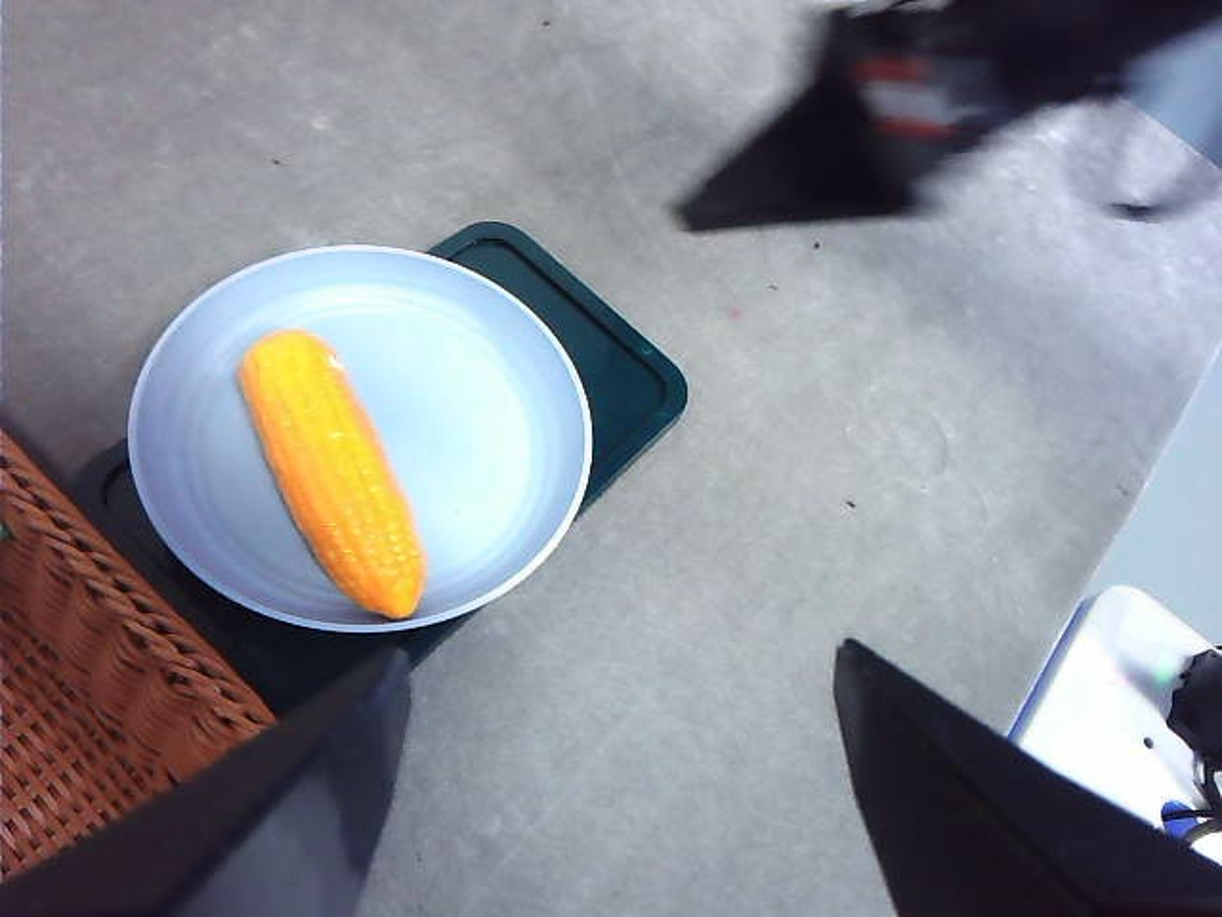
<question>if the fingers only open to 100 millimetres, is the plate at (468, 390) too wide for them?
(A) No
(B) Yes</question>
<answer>(B) Yes</answer>
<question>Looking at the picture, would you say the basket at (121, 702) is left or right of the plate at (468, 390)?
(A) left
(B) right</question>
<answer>(A) left</answer>
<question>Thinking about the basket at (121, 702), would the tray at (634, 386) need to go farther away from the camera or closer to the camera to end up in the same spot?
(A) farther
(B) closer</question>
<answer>(B) closer</answer>
